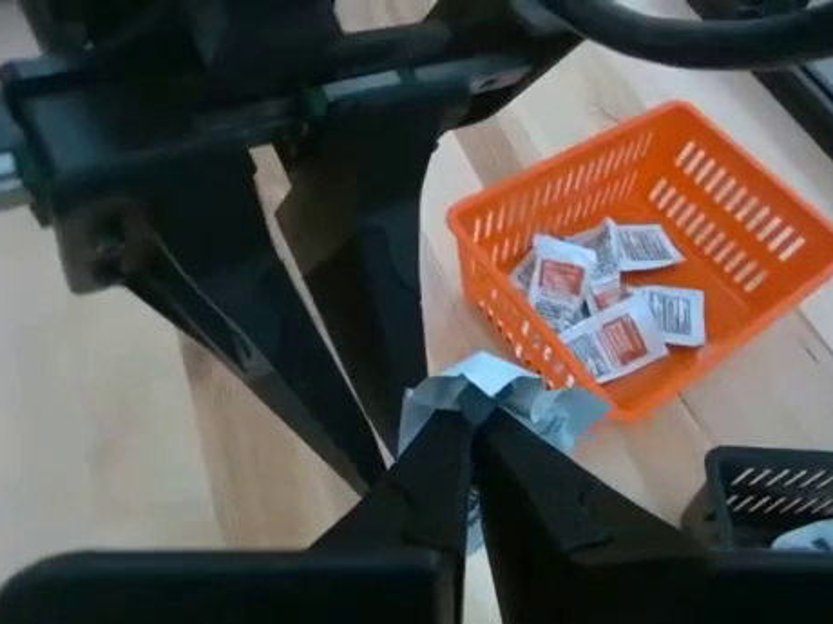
- The direction from the orange bin at (x=661, y=172) to the thin white packet at (x=614, y=342) in the image: down or up?
(A) down
(B) up
- (A) down
- Is the gap between the gripper fingertips and the orange-printed packet at (x=565, y=261) at most 9 cm, measured in a straight line?
(A) No
(B) Yes
- (A) No
- Is rightward gripper motion going to take it toward the thin white packet at (x=614, y=342)?
(A) Yes
(B) No
- (A) Yes
- If we drive the gripper forward 10 cm, do the fingertips stop short of the point where they'd be even with the orange bin at (x=661, y=172)?
(A) No
(B) Yes
- (B) Yes
- left or right: gripper position relative to the orange bin at (x=661, y=172) in the image?
(A) left
(B) right
- (A) left
